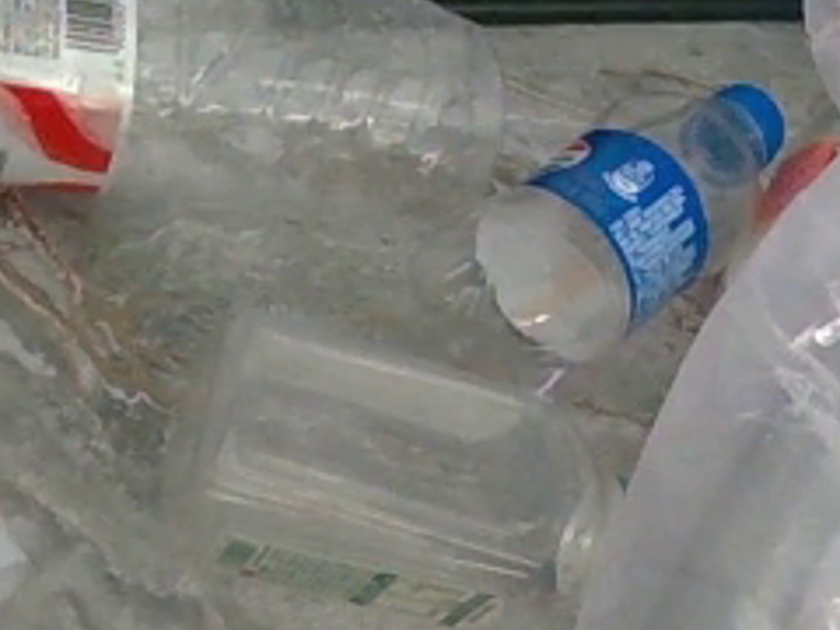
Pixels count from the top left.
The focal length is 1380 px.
- Put a dot at the midpoint of the red-and-white barcoded label near (x=33, y=8) and the blue-capped bottle near (x=642, y=204): is the blue-capped bottle near (x=642, y=204) to the dot's right or left?
(A) left
(B) right
- (B) right
- Scanning sideways across the image, starting from which edge, right or left, would the blue cap near (x=750, y=99) turn up sooner?
(A) right
(B) left
- (A) right
- After rotating the image a quarter turn to the right, would the red-and-white barcoded label near (x=33, y=8) sit below or above the blue cap near (x=750, y=99)?
(A) above
(B) below
- (A) above
- Suppose a toy car drives from the blue-capped bottle near (x=642, y=204) straight to the photo's right side. Does it have to cross the middle of the photo?
(A) yes
(B) no
- (B) no
